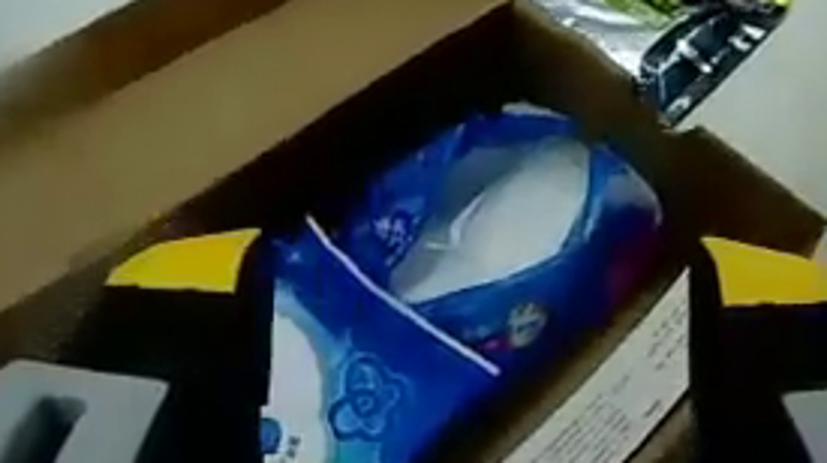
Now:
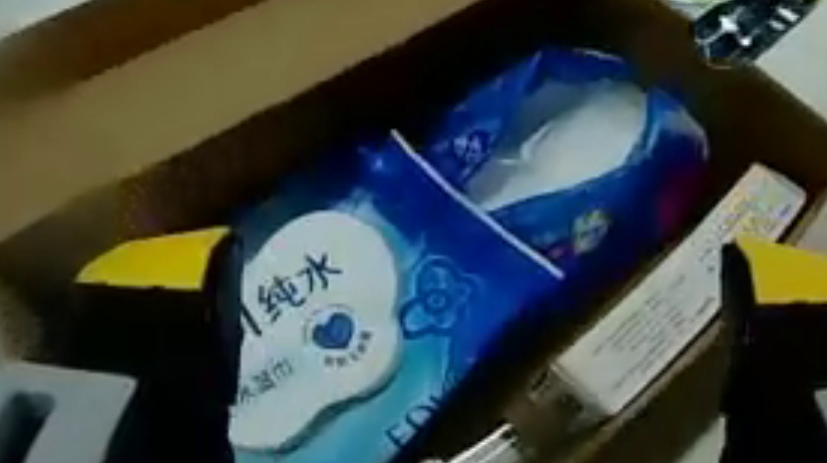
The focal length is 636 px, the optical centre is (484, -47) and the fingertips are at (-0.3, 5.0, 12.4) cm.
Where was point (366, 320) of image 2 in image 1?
[293, 426]
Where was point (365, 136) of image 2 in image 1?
[278, 227]
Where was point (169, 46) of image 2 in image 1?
[82, 120]
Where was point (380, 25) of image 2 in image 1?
[300, 90]
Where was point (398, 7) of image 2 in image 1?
[318, 66]
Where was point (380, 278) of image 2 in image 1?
[304, 379]
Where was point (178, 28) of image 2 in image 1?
[90, 98]
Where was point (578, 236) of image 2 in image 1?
[514, 330]
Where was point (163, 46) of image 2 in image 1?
[76, 120]
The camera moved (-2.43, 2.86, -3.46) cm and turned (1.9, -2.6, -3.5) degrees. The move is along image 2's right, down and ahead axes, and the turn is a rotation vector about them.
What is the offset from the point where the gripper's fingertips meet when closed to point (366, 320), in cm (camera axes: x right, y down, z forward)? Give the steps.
Match in image 1: (293, 426)
Lens distortion: too large to triangulate
Depth ≈ 19.3 cm
Right of the camera ≈ -4.1 cm
Down from the camera ≈ 12.8 cm
From the fingertips = (right, down, depth) − fingertips = (-4.1, 12.8, 19.3) − (-0.3, 5.0, 12.4) = (-3.8, 7.8, 6.9) cm
Is that point where the fingertips would close? no
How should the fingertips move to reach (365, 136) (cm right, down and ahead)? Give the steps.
Match in image 1: (278, 227)
Lens distortion: too large to triangulate
Depth ≈ 24.5 cm
Right of the camera ≈ -4.8 cm
Down from the camera ≈ 7.4 cm
From the fingertips = (right, down, depth) − fingertips = (-4.8, 7.4, 24.5) − (-0.3, 5.0, 12.4) = (-4.5, 2.4, 12.1) cm
Is that point where the fingertips would close? no
